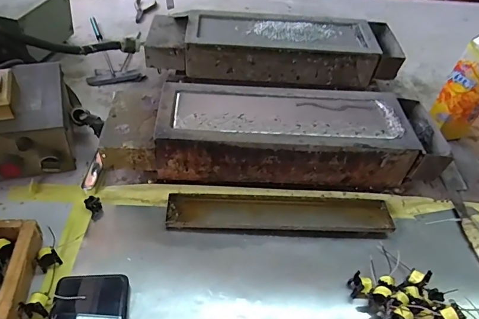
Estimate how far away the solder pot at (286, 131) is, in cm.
55.5
